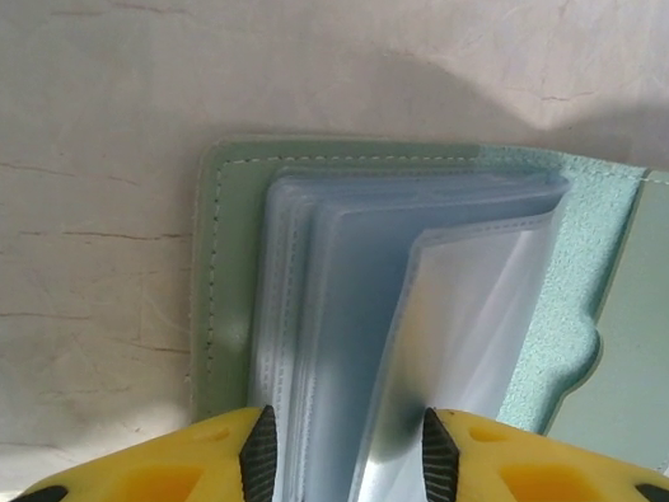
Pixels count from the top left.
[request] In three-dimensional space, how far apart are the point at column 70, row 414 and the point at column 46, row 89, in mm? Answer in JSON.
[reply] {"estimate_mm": 56}
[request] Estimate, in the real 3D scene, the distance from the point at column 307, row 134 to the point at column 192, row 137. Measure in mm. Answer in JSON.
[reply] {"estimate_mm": 20}
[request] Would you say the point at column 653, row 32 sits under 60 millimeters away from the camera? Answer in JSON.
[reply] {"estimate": false}
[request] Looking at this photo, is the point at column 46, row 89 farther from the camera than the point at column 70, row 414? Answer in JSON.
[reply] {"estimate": false}
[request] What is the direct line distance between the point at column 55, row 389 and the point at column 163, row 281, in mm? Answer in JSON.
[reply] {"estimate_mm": 26}
